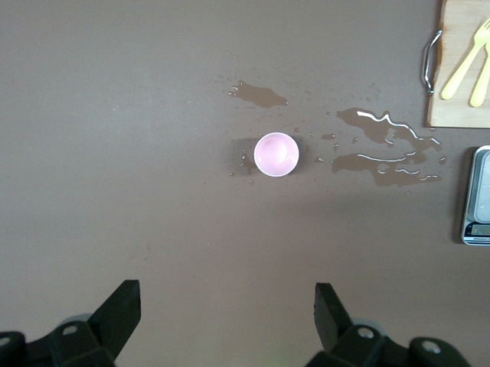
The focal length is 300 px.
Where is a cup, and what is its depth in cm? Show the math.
Position in the image: (276, 154)
Edges: (253, 154), (298, 154)
Apparent span = 298 - 253 = 45 px
Actual span ≈ 7.9 cm
Depth = focal length · actual span / apparent span = 300 · 7.9 / 45 = 52.7 cm
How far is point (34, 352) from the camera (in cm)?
10.1
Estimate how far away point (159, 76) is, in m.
0.570
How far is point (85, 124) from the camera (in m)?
0.588
